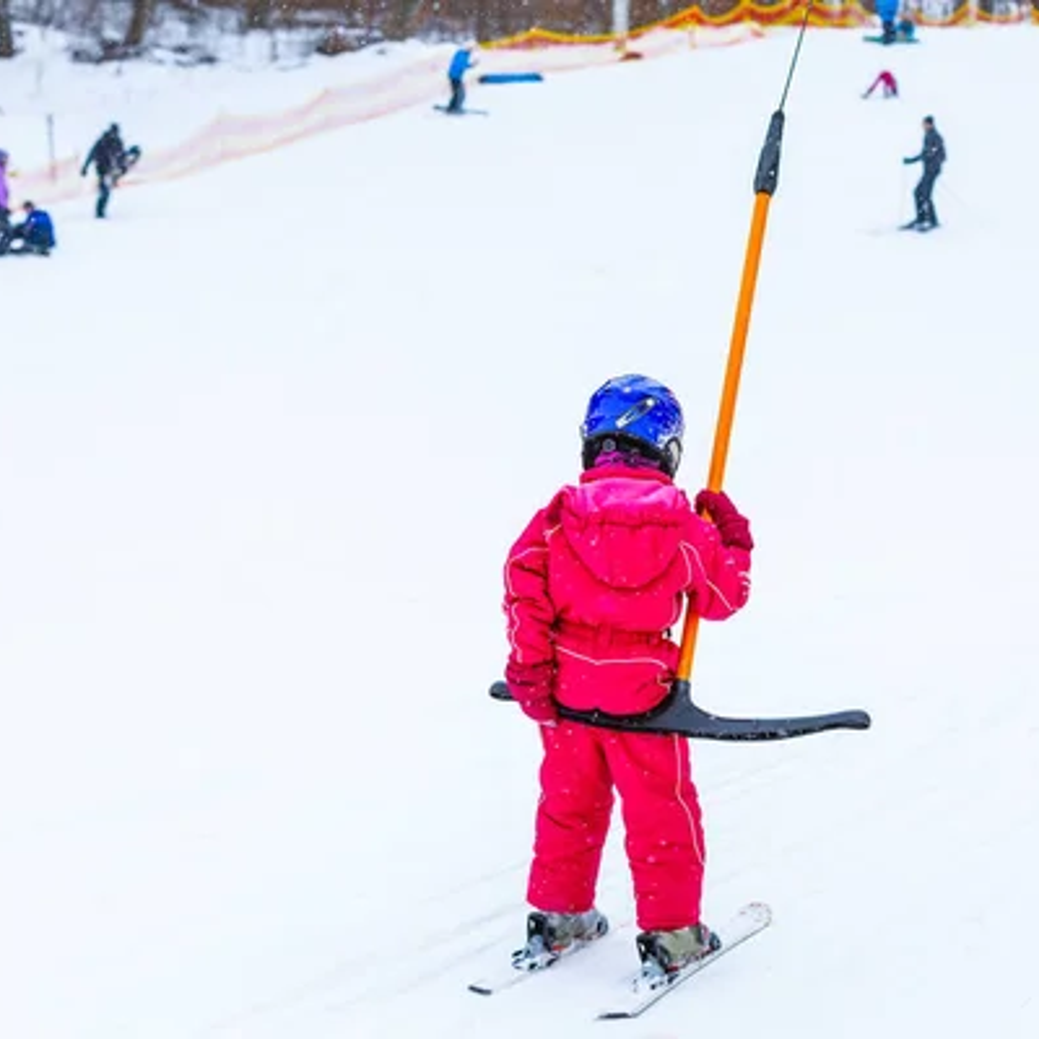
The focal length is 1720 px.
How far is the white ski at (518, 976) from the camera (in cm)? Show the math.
Edge pixels: (469, 993), (598, 939)
True span ≈ 39.3 cm
Span in the image = √((598 - 469)² + (993 - 939)²) = 140 px
Distance = focal length × true span / span in the image = 1720 × 39.3 / 140 = 482.8 cm
